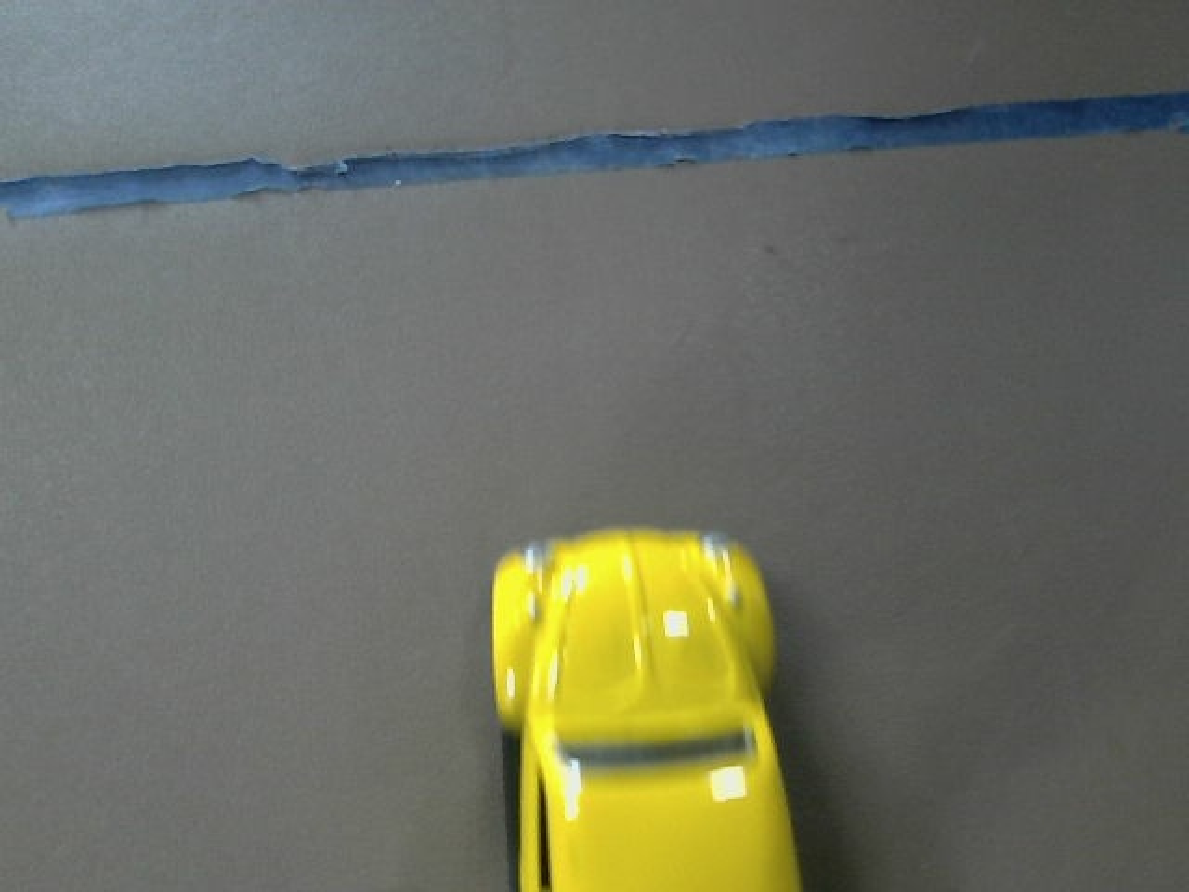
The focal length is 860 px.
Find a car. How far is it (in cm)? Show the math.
Pixel: (634, 649)
Endpoints: (502, 727), (764, 705)
Size in the image = sqrt((764 - 502)^2 + (727 - 705)^2) = 263 px
Real size ≈ 4.3 cm
Distance from the camera = focal length * real size / size in the image = 860 * 4.3 / 263 = 14.1 cm
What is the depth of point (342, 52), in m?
0.195
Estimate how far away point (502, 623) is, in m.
0.146
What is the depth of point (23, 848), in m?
0.149
